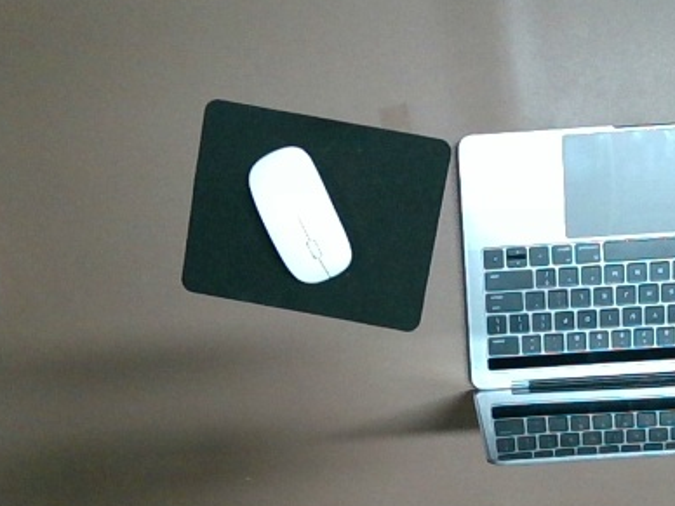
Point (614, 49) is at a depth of 0.532 m.
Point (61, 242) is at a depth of 0.604 m.
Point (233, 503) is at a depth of 0.594 m.
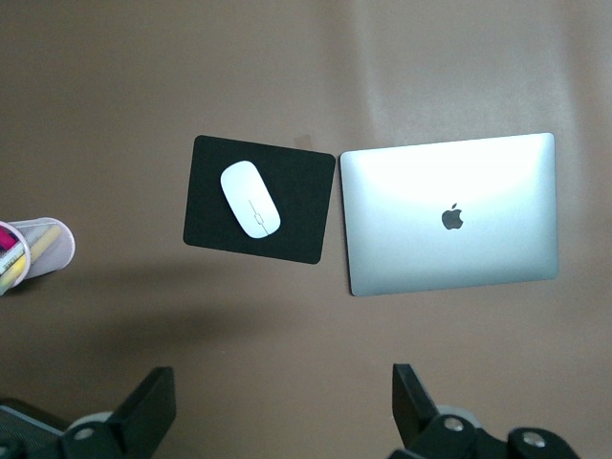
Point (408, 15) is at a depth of 0.508 m.
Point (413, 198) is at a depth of 0.527 m.
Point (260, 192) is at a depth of 0.515 m.
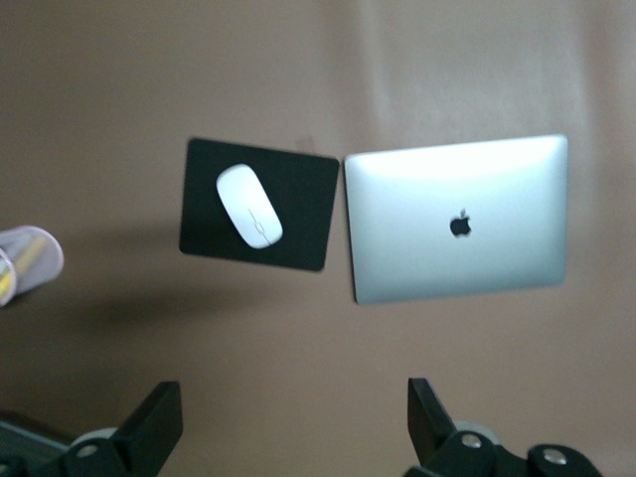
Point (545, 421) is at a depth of 0.602 m.
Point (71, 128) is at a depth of 0.505 m.
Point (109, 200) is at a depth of 0.524 m.
